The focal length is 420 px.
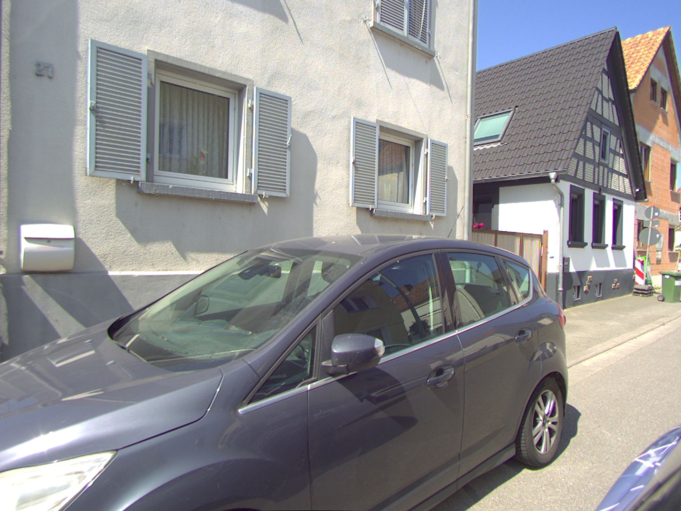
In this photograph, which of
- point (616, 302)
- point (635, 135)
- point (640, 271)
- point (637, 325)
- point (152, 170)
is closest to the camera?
point (152, 170)

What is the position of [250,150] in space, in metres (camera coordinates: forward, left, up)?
(4.82, 1.04, 1.16)

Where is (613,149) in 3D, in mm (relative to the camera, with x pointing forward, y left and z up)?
(13617, -8340, 3123)

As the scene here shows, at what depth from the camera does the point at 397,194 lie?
7140 millimetres

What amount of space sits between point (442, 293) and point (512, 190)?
970cm

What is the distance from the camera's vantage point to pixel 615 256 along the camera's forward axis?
14.0 metres

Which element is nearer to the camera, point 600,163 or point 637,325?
point 637,325

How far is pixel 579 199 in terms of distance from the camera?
12219 millimetres

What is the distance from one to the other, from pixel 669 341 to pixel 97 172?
8.94m

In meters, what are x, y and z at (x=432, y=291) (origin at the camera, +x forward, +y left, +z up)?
(3.64, -0.77, -0.29)

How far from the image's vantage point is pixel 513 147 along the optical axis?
473 inches

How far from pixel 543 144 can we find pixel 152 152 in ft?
33.7

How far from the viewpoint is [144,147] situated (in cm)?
397

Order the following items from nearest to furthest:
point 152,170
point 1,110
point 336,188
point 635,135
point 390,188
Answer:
point 1,110, point 152,170, point 336,188, point 390,188, point 635,135

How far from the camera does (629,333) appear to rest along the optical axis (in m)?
8.18

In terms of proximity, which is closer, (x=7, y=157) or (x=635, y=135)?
(x=7, y=157)

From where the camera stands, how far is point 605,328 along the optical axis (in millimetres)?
8886

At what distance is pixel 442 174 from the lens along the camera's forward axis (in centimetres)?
715

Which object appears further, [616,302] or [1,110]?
[616,302]

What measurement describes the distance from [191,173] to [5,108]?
1.82m

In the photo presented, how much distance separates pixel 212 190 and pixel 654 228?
792 inches

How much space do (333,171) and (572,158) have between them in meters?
8.42

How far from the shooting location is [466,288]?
3397mm
